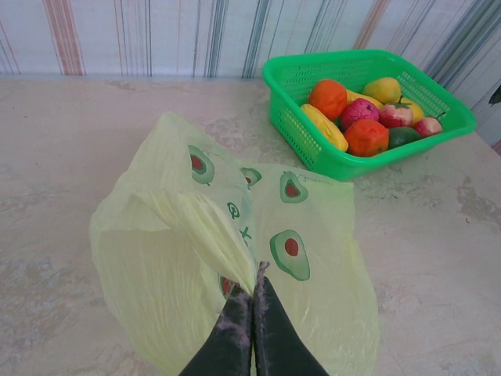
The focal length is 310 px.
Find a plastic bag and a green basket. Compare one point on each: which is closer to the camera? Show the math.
Plastic bag: pixel (270, 211), depth ≈ 38.3 cm
Green basket: pixel (291, 76), depth ≈ 57.5 cm
Depths: 38.3 < 57.5
Closer to the camera: plastic bag
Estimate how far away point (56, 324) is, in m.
0.30
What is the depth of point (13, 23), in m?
0.48
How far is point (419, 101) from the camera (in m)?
0.64
